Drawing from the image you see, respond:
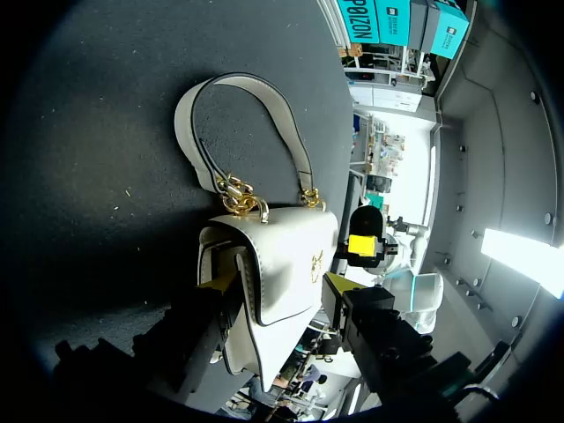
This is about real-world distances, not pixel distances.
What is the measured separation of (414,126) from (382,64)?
8.011ft

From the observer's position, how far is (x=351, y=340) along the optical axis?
6.3 cm

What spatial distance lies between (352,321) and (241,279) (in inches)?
2.45

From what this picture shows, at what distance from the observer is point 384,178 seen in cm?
440.2

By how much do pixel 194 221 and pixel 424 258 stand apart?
5.422 meters

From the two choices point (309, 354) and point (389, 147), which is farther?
point (389, 147)

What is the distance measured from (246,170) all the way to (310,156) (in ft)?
0.469

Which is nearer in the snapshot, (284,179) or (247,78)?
(247,78)

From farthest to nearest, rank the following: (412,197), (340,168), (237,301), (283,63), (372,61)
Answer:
(412,197) → (372,61) → (340,168) → (283,63) → (237,301)

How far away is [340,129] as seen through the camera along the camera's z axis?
0.427 metres

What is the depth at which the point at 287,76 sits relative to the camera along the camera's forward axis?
0.513 ft

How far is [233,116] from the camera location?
0.356 ft

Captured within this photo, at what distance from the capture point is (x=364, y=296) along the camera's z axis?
0.244 ft

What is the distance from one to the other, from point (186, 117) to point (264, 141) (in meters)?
0.087

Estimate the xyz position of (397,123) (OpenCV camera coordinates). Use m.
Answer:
(3.295, -2.450, 4.182)

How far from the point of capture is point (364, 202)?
2.008m

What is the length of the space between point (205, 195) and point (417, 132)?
601.5cm

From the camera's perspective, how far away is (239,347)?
0.091m

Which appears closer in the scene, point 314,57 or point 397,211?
point 314,57

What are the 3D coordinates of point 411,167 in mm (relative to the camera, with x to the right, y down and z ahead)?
(3639, -1164, 4201)

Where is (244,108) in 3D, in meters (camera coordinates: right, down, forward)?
(-0.026, -0.071, 0.116)

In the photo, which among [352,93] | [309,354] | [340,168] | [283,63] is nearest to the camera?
[283,63]

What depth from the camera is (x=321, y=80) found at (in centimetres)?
24.8
